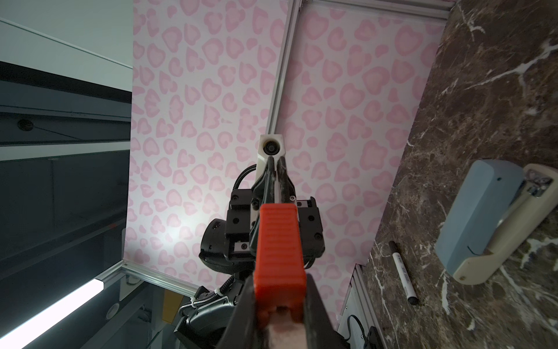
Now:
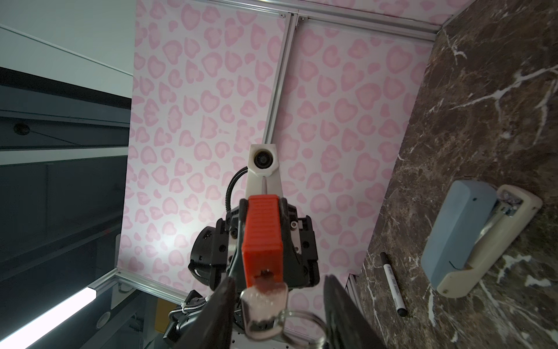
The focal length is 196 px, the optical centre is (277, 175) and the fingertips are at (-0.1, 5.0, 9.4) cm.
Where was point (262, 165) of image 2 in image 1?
[271, 153]
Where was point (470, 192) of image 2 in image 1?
[493, 171]
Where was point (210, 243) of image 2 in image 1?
[221, 232]
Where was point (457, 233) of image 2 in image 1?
[478, 216]
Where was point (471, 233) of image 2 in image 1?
[493, 215]
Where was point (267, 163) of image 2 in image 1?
[275, 151]
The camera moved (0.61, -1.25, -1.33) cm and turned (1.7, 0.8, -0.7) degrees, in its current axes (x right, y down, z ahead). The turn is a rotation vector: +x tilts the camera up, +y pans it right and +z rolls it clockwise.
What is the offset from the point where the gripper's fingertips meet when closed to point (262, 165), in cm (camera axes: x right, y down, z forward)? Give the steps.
Same point in image 1: (271, 153)
Lens distortion: small
Without the rotation = (271, 153) rotated by (-1.7, -0.8, 0.7) degrees = (269, 159)
Shift in x = 269 - 262 = 7 px, too small to triangulate
Depth: about 22.3 cm
Right of the camera = (x - centre x) * depth / focal length = (262 - 277) * 22.3 / 196 = -1.7 cm
Down from the camera = (y - centre y) * depth / focal length = (165 - 175) * 22.3 / 196 = -1.1 cm
Offset = (right, down, depth) - fingertips = (-1.7, -1.1, 22.3) - (-0.1, 5.0, 9.4) = (-1.6, -6.1, 12.9) cm
Would the fingertips close on that exact spot? no
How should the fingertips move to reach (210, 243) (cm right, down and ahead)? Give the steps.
Same point in image 1: (221, 232)
Lens distortion: small
Without the rotation = (221, 232) rotated by (-1.7, -0.8, 0.7) degrees = (217, 238)
Shift in x = 217 - 210 = 7 px, too small to triangulate
Depth: about 25.6 cm
Right of the camera: about -8.7 cm
Down from the camera: about 8.3 cm
Offset = (right, down, depth) - fingertips = (-8.7, 8.3, 25.6) - (-0.1, 5.0, 9.4) = (-8.6, 3.3, 16.2) cm
Would the fingertips close on that exact spot? no
